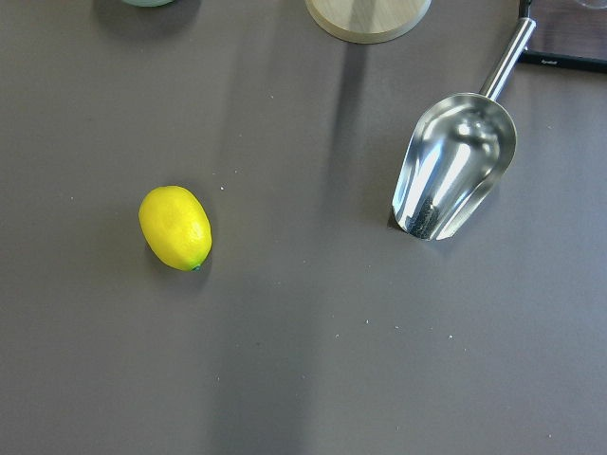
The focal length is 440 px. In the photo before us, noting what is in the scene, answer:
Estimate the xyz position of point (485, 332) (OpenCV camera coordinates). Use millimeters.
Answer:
(176, 104, 428)

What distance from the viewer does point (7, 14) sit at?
21.29 inches

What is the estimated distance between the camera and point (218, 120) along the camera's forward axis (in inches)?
19.45

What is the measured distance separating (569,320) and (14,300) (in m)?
0.565

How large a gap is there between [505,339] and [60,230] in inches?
18.67

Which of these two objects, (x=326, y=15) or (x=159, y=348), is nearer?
(x=159, y=348)

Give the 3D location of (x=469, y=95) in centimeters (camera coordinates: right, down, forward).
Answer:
(16.3, -12.9, 43.3)

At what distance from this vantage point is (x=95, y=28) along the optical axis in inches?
20.86

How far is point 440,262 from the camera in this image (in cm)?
44.6

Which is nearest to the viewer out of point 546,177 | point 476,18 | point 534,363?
point 534,363

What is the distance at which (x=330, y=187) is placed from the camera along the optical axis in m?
0.470

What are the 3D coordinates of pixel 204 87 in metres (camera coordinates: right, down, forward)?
(-0.115, -0.159, 0.505)

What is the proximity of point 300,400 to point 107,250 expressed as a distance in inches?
10.00

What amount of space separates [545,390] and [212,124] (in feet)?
1.425

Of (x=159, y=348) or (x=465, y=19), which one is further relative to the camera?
(x=465, y=19)

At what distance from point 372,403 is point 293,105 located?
32.4 centimetres

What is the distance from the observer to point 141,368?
1.439ft

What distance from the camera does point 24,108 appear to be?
51.1cm

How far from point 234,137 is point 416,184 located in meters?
0.204

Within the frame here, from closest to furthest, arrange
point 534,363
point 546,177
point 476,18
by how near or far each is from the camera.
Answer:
point 534,363, point 546,177, point 476,18

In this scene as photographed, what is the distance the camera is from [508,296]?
43.5cm

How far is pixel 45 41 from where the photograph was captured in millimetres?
529

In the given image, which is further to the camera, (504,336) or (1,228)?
(1,228)
